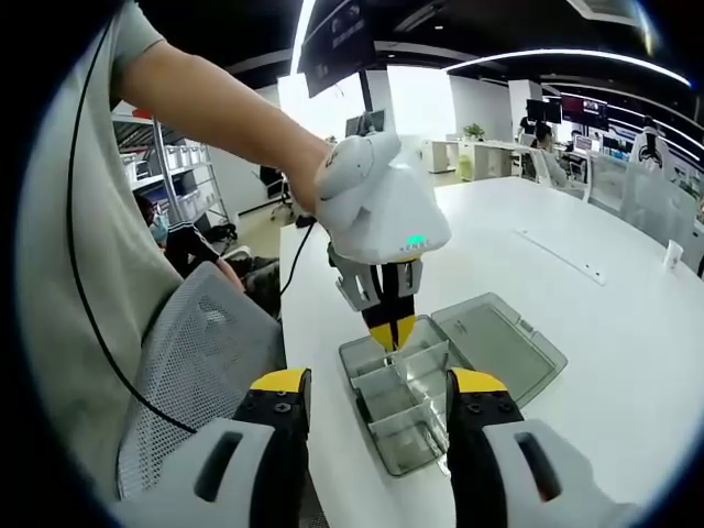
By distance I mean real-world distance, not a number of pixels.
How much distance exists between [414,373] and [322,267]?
32.7 cm

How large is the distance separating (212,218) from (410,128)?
4079mm

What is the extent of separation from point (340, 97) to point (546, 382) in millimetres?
4644

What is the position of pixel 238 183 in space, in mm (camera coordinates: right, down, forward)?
(-2483, -1615, 3704)

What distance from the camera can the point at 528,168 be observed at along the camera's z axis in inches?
116.59

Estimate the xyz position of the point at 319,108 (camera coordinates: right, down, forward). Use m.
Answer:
(-0.903, -2.915, 3.449)

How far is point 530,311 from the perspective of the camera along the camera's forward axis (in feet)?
0.976

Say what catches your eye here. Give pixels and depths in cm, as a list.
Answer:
- box [413, 424]: 20.4 cm
- open lid [501, 341]: 25.2 cm

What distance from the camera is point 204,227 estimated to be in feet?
8.063

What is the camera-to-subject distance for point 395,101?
3.858 m

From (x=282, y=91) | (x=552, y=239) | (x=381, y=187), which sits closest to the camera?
(x=381, y=187)

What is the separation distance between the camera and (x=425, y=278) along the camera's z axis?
0.418 m

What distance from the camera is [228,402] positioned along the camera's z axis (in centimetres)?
19.8

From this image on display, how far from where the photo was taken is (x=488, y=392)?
0.251 ft

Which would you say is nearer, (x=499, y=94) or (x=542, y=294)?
(x=542, y=294)

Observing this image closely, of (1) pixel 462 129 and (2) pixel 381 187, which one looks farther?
(1) pixel 462 129

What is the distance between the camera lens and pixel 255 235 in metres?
2.961

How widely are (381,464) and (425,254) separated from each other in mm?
402
